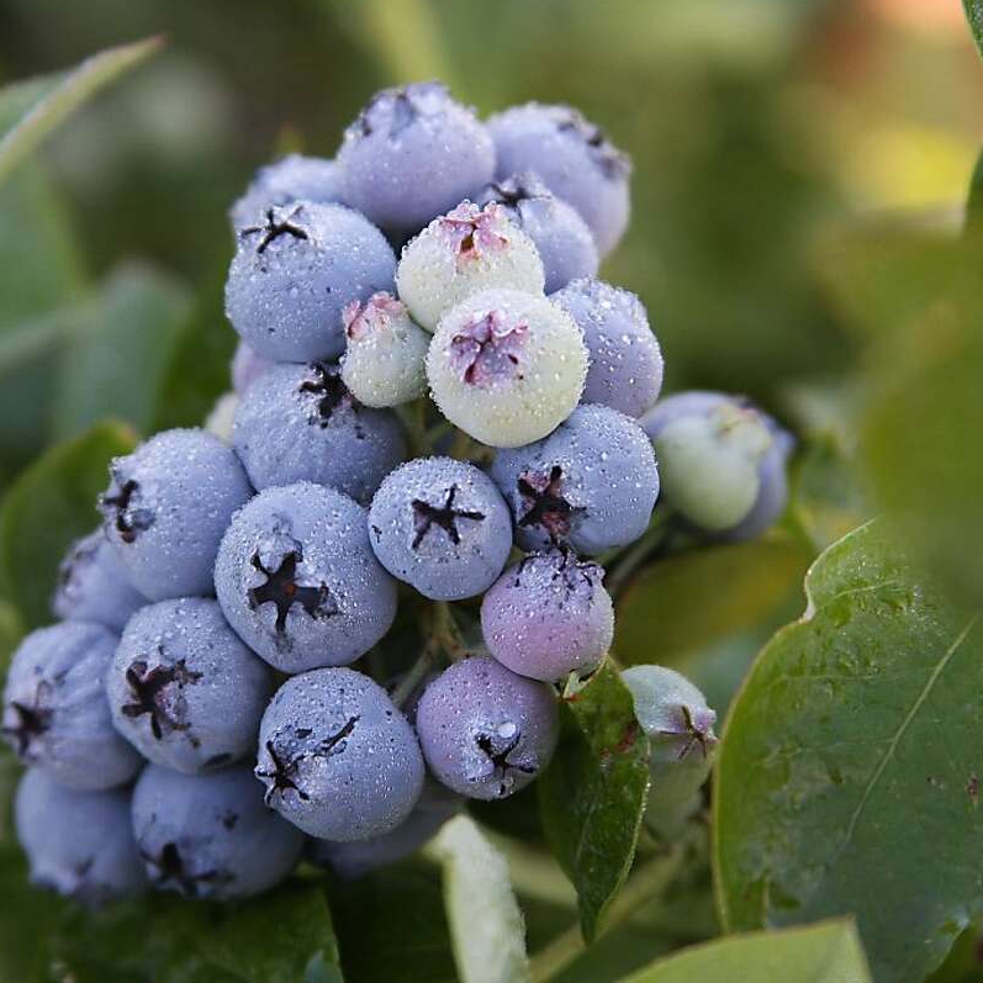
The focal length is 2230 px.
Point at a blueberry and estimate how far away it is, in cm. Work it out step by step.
Position in the image: (304, 579)
Edge pixels: (260, 492), (344, 662)
Size in pixels = √((344 - 260)² + (662 - 492)²) = 190 px
True size ≈ 1.5 cm
Depth = focal length · true size / size in pixels = 2230 · 1.5 / 190 = 17.6 cm
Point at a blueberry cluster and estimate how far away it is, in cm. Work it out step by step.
Position in the image: (368, 516)
Edge pixels: (96, 900), (617, 154)
Size in pixels = √((617 - 96)² + (900 - 154)²) = 910 px
True size ≈ 7.5 cm
Depth = focal length · true size / size in pixels = 2230 · 7.5 / 910 = 18.4 cm
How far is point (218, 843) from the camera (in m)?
0.190
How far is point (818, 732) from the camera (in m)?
0.182
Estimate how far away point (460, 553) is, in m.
0.174
